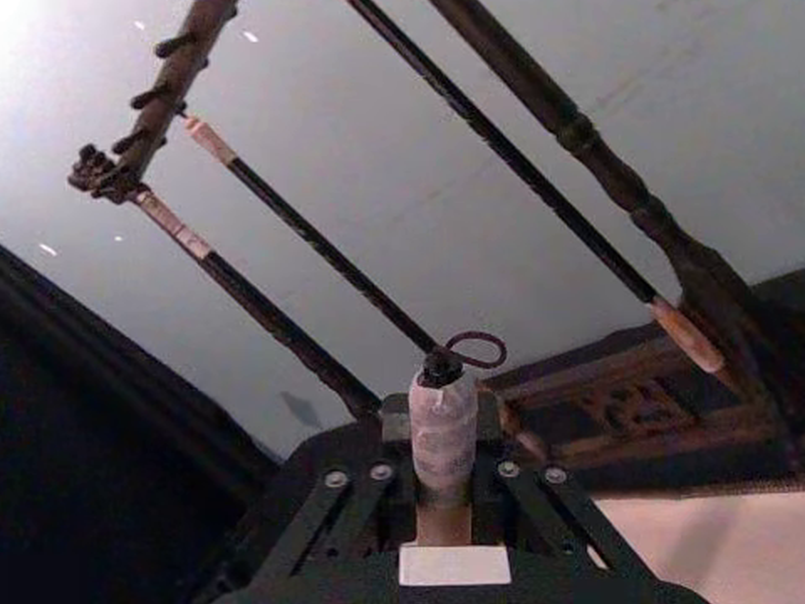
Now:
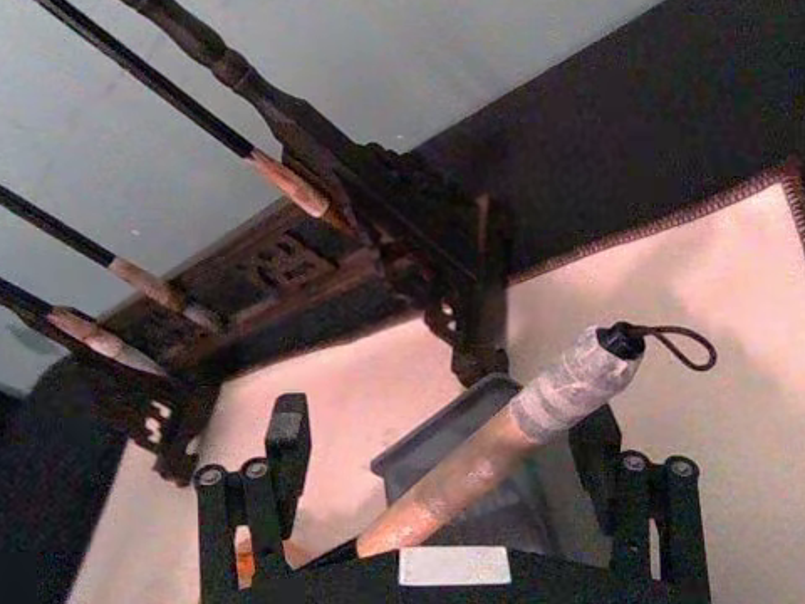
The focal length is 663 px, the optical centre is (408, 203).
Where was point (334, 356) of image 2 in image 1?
[657, 511]
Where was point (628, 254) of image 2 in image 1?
out of view
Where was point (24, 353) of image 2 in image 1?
[290, 420]
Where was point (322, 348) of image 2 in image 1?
[640, 497]
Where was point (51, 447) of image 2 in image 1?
hidden
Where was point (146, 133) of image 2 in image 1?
[459, 240]
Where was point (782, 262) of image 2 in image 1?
out of view
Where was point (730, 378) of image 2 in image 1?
out of view
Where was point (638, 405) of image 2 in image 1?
out of view
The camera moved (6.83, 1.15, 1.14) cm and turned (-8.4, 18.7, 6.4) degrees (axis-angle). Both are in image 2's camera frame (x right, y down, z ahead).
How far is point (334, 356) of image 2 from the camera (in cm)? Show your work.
Match in image 1: (657, 511)
Lens distortion: small
Without the rotation = (657, 511) rotated by (8.4, -18.7, -6.4) degrees = (447, 369)
Parallax in x = 447 - 334 = 113 px
Pixels from centre = 447 - 408 = 39 px
Depth = (focal length * move right - pixels from centre * move ahead) / parallax = (663 * 6.83 - 39 * 1.14) / 113 = (4528.29 - 44.46) / 113 = 4483.83 / 113 = 39.7 cm
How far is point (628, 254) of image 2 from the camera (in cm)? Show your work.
Match in image 1: out of view, so can't triangulate
Depth ~ 27.2 cm
